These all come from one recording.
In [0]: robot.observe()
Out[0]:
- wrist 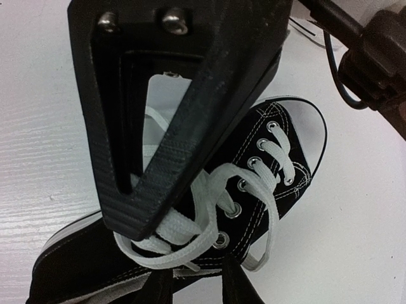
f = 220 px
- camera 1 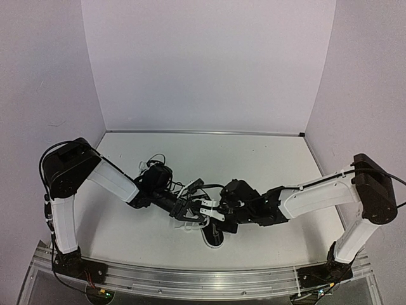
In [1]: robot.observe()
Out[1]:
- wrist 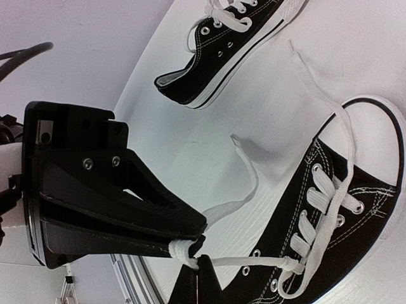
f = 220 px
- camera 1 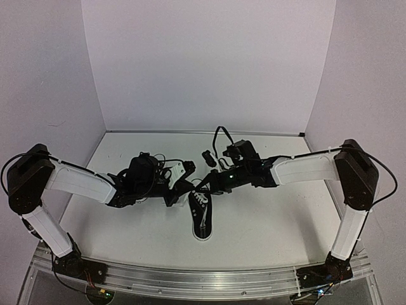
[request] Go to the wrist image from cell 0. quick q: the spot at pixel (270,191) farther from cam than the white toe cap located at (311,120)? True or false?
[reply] false
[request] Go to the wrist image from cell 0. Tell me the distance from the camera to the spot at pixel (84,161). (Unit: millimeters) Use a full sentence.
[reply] The depth of the spot at pixel (84,161) is 131 mm.
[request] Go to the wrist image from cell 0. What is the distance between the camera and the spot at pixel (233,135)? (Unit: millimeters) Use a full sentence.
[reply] In camera coordinates, the spot at pixel (233,135) has a depth of 141 mm.
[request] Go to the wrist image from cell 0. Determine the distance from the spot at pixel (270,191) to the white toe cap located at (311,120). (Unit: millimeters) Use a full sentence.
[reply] A string stretched from the spot at pixel (270,191) to the white toe cap located at (311,120) would measure 88 mm.
